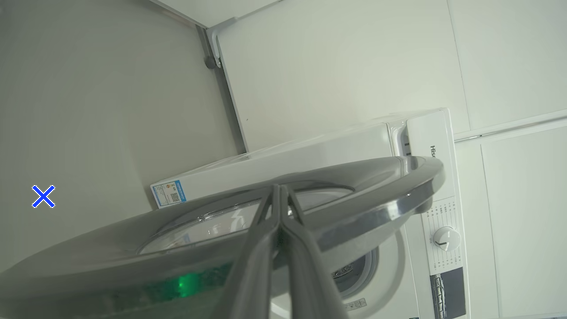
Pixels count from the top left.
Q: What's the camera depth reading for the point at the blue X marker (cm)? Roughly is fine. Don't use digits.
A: forty centimetres
